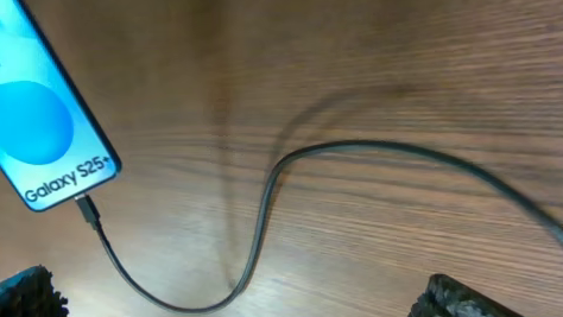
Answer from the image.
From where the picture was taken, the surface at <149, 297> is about 363 mm away.
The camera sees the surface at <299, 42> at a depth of 211 mm.
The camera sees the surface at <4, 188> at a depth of 557 mm.
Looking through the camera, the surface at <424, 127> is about 186 mm away.
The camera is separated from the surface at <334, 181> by 220 mm.
